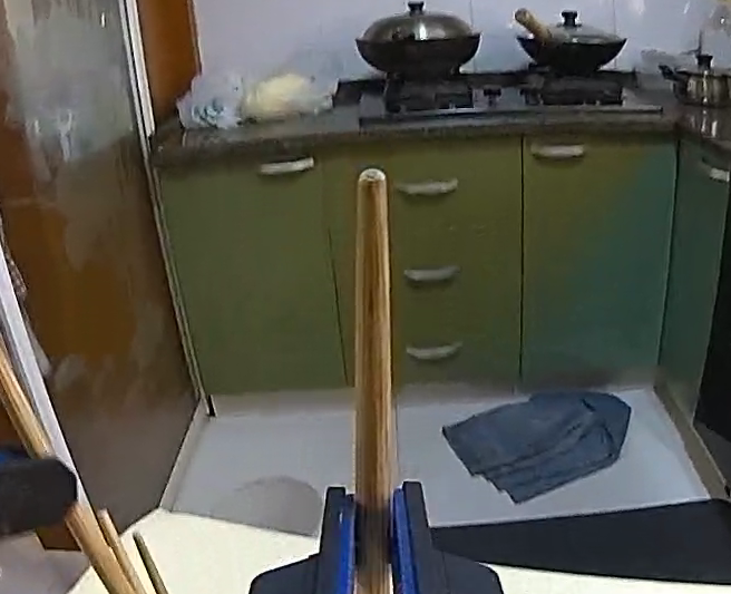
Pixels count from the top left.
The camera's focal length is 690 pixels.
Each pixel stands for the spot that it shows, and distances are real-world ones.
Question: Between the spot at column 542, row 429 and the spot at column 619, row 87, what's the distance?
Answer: 3.1 ft

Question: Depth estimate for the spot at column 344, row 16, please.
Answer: 6.4 ft

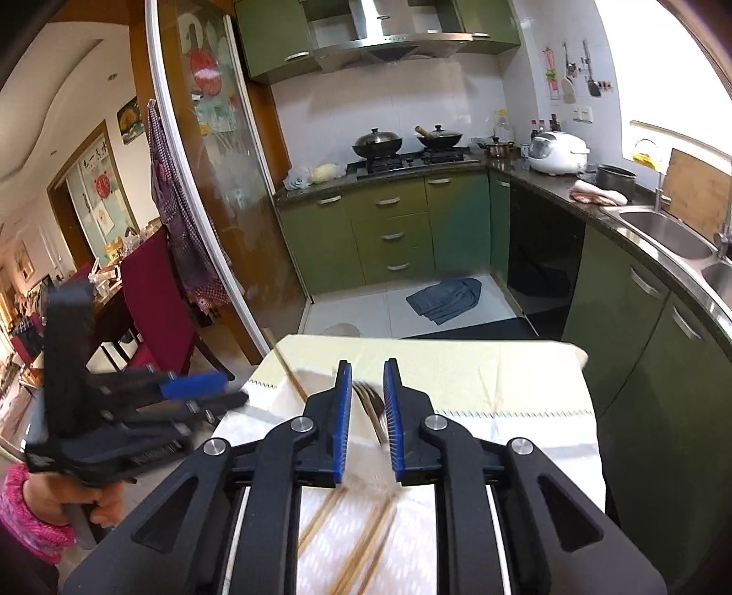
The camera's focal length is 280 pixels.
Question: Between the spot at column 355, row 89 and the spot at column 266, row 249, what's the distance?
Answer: 4.3 ft

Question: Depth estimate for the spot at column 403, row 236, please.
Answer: 5.6 ft

